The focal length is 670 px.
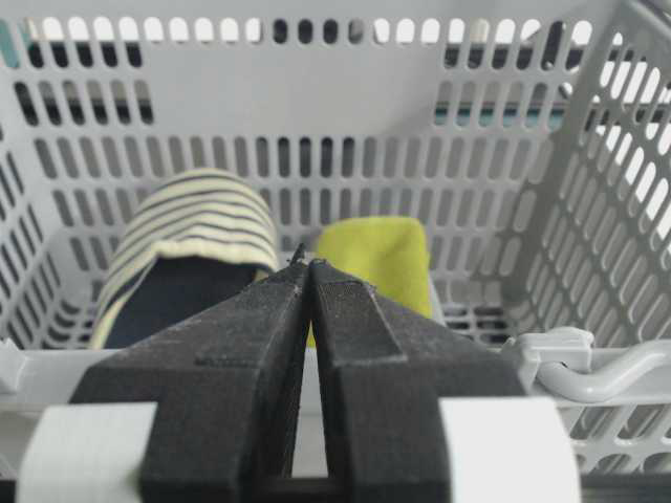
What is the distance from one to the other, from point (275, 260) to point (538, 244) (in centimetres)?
20.7

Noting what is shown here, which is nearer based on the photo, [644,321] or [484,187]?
[644,321]

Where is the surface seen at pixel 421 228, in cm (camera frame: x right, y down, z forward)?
(6.5, -1.2, 44.4)

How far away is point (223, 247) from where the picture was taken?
0.391 m

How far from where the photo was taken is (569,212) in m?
0.466

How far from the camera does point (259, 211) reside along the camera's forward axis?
0.458 meters

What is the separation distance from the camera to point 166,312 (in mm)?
395

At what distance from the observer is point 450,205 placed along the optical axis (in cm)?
51.0

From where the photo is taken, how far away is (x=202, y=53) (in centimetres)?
40.8

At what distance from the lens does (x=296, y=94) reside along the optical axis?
0.429 meters

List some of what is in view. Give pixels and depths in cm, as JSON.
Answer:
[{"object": "cloth", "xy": [376, 258], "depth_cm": 43.3}, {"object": "slipper", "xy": [190, 224], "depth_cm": 41.3}]

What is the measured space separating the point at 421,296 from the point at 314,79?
15.2cm

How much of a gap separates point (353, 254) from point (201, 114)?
0.135 metres

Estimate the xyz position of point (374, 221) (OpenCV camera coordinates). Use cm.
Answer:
(3.4, -1.7, 45.0)

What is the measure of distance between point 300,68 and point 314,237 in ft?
0.441

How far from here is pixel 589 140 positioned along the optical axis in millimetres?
431
